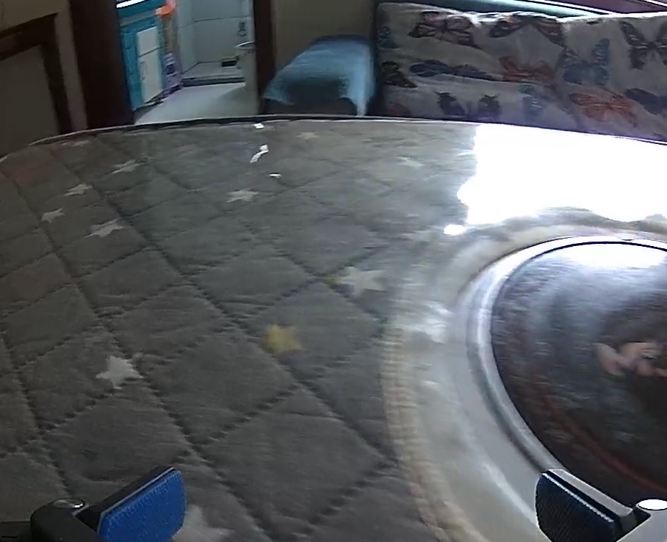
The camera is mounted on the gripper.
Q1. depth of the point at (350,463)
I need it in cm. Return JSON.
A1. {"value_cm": 19.6}

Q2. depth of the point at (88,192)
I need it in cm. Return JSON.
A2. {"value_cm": 43.2}

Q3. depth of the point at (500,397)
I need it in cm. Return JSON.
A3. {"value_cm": 22.2}

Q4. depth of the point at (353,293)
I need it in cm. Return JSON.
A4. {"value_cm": 29.0}

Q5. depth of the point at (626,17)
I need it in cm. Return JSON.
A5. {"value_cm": 155.1}

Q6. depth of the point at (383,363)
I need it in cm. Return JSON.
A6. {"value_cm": 24.3}

